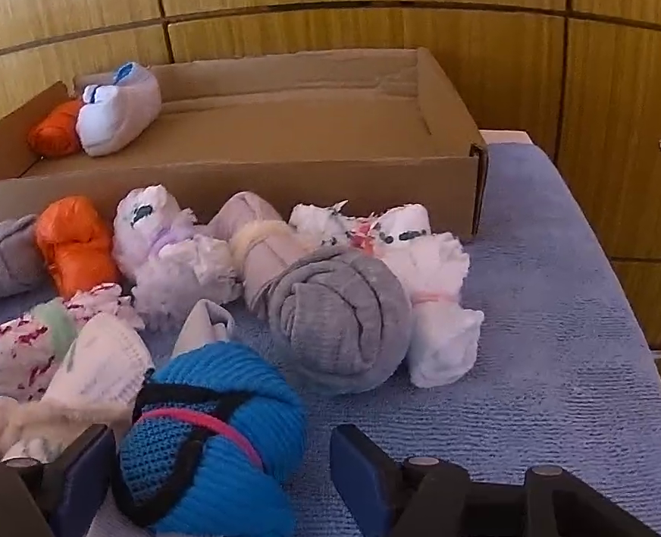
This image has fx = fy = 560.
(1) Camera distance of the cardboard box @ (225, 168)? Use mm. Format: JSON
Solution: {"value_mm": 249}
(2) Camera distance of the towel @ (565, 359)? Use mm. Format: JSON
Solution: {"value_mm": 203}
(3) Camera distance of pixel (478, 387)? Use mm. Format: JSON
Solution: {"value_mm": 194}
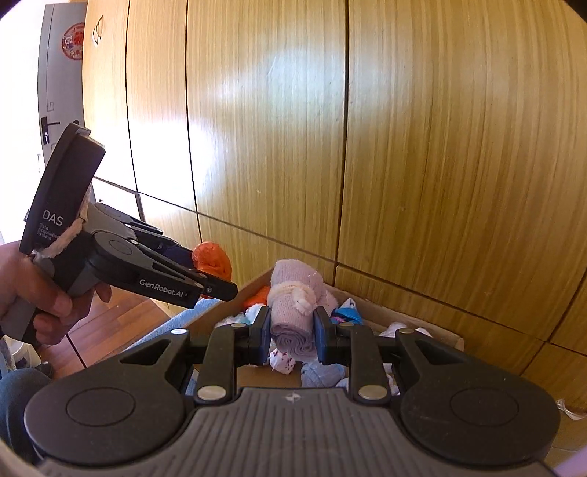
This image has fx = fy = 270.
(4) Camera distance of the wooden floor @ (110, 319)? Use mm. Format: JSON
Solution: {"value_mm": 1054}
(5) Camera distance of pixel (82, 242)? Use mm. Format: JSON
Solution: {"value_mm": 121}
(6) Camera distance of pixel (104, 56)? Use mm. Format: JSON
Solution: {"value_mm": 589}
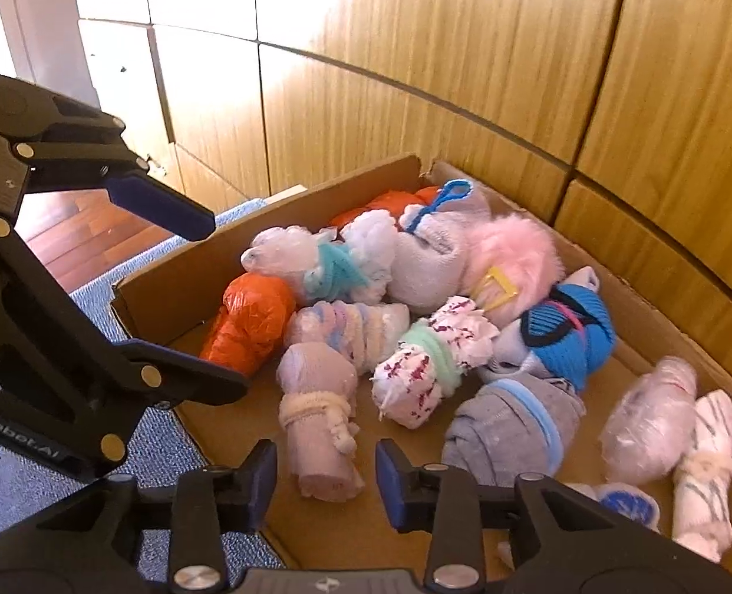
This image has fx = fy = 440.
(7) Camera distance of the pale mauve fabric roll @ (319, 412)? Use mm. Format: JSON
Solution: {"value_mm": 167}
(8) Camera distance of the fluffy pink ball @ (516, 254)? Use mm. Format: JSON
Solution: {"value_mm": 214}
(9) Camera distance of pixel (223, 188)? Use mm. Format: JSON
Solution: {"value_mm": 644}
